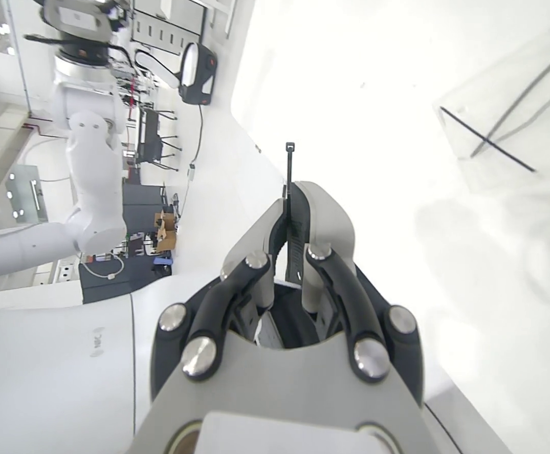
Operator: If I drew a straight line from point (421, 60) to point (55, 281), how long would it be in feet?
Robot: 20.3
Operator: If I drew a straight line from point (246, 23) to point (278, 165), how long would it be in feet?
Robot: 7.3
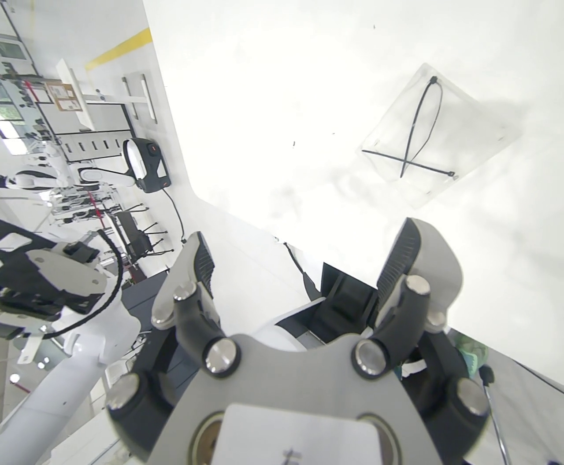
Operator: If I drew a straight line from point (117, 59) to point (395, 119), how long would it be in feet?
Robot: 11.6
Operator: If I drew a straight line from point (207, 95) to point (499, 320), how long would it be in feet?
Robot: 2.0
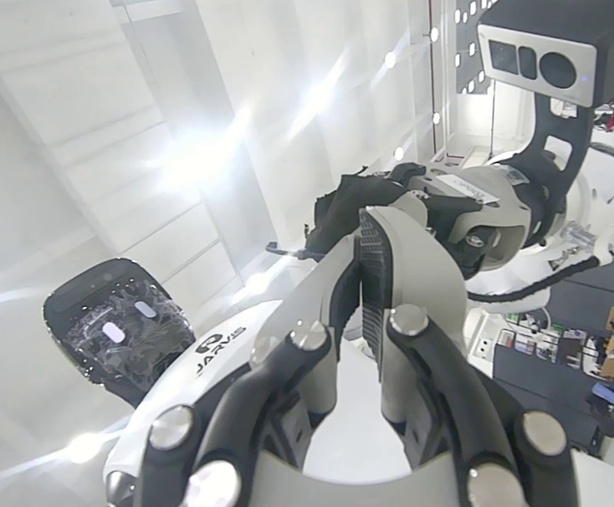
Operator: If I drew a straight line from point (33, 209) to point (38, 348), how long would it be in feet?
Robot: 4.6
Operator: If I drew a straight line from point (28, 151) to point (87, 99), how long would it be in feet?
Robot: 2.4
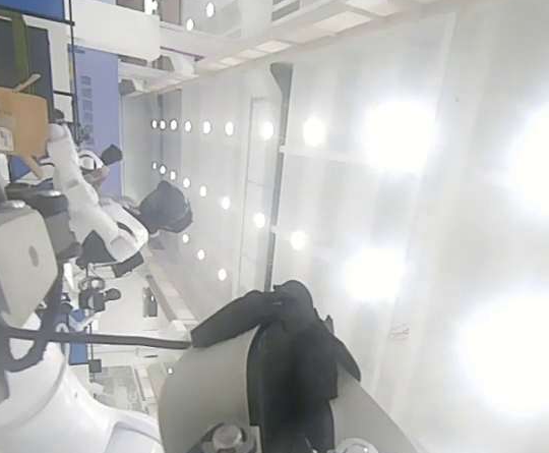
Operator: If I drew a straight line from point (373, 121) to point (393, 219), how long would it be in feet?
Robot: 4.2
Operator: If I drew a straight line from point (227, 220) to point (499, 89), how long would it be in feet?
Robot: 13.8
